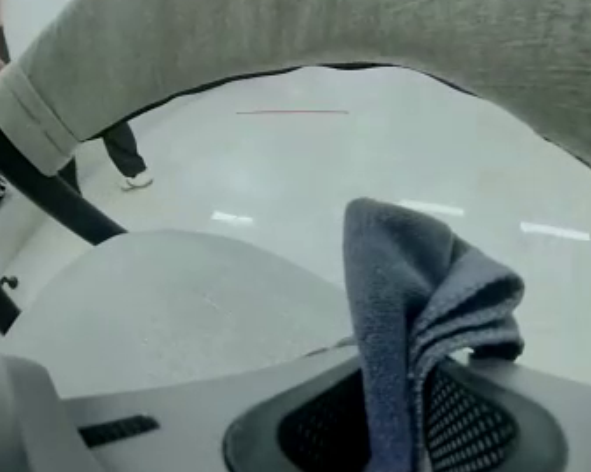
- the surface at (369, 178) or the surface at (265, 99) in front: the surface at (369, 178)
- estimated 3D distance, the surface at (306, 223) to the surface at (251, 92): 1.701 m
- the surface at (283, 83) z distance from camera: 2.020 m
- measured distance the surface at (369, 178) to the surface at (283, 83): 1.555 m
